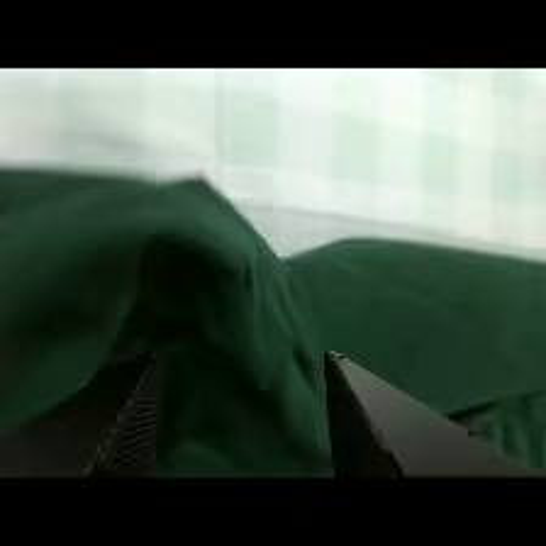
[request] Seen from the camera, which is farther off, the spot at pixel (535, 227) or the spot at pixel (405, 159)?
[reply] The spot at pixel (535, 227).
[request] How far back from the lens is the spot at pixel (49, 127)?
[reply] 250 millimeters.
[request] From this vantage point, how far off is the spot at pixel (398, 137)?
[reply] 369 millimeters.
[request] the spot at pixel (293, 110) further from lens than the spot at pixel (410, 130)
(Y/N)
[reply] N.
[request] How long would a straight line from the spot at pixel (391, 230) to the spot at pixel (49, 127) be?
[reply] 214 millimeters.
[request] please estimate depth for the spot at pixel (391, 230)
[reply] 371 millimeters.
